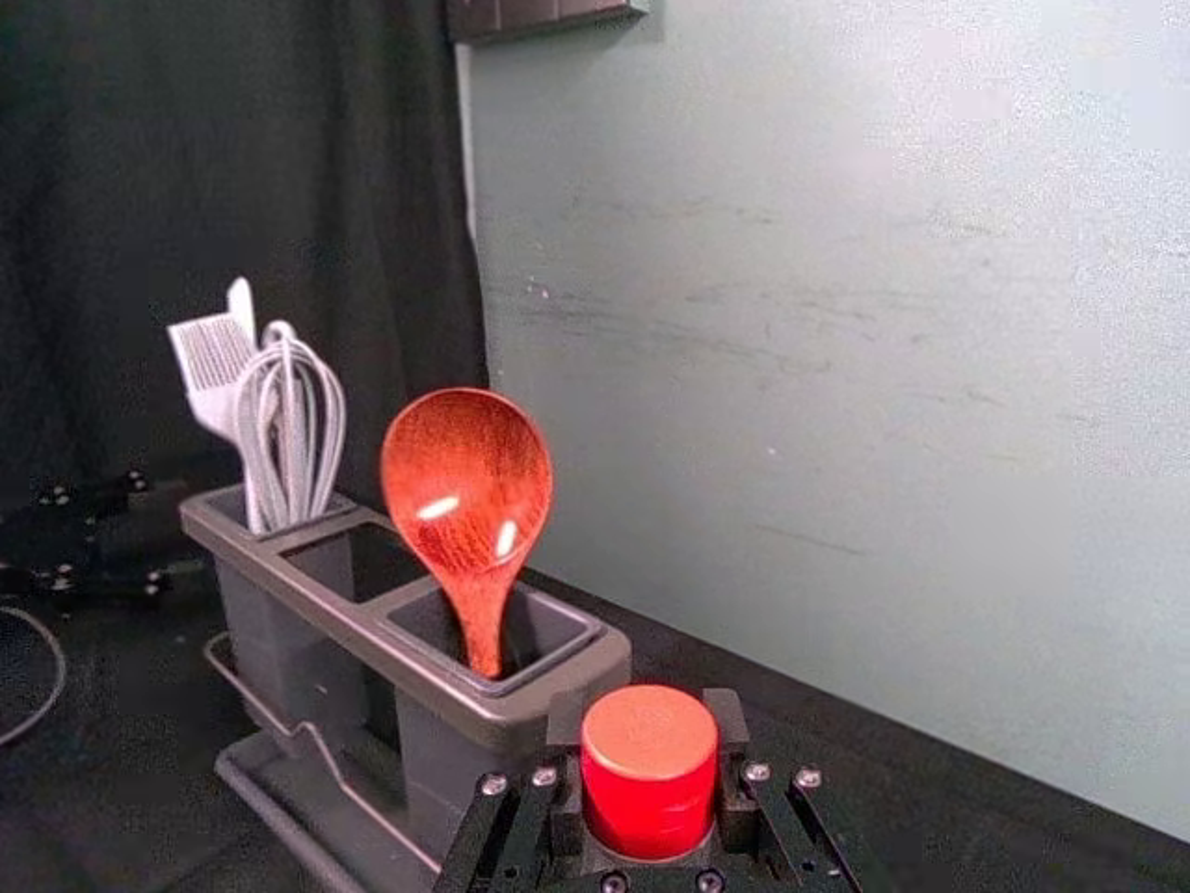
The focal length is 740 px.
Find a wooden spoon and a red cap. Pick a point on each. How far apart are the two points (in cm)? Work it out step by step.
Wooden spoon: pixel (465, 456), depth ≈ 27.2 cm
Red cap: pixel (651, 739), depth ≈ 13.5 cm
Gap across the image ≈ 7.7 cm
Depth gap = 27.2 - 13.5 = 13.7 cm
Straight-line distance = sqrt(gap across the image^2 + depth gap^2) = sqrt(7.7^2 + 13.7^2) = 15.7 cm
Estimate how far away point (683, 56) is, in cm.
72.6
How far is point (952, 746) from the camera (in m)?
0.419
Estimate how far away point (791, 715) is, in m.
0.444
